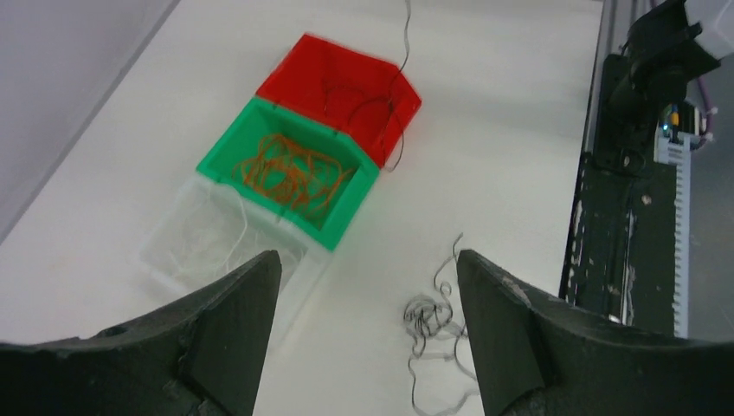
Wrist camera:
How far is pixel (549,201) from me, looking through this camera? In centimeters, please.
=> 47.1 centimeters.
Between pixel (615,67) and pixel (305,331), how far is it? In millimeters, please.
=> 560 millimeters.
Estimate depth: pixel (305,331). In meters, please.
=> 0.428 meters.
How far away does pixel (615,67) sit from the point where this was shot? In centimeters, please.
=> 53.5 centimeters.
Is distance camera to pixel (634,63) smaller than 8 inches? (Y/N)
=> N.
